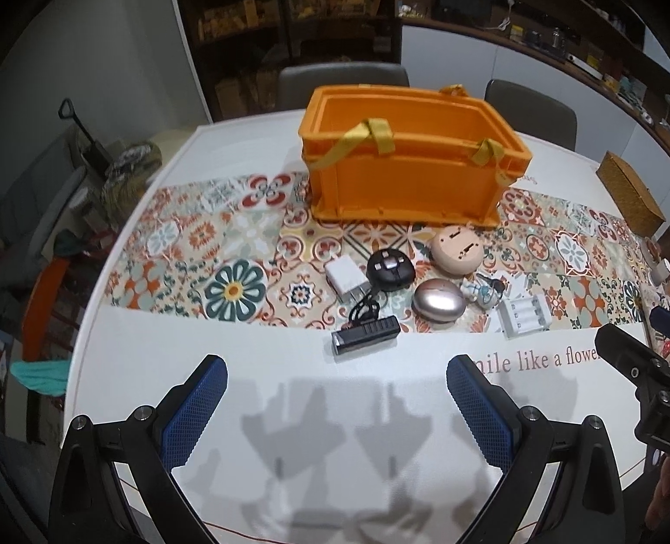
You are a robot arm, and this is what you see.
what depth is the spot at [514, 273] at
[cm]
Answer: approximately 32.1 cm
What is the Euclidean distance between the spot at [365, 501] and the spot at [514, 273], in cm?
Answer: approximately 34.8 cm
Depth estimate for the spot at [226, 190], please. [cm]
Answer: approximately 45.4 cm
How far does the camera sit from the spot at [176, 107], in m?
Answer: approximately 1.194 m
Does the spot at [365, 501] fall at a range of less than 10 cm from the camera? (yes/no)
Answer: no
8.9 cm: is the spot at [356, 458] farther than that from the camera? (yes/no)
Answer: yes
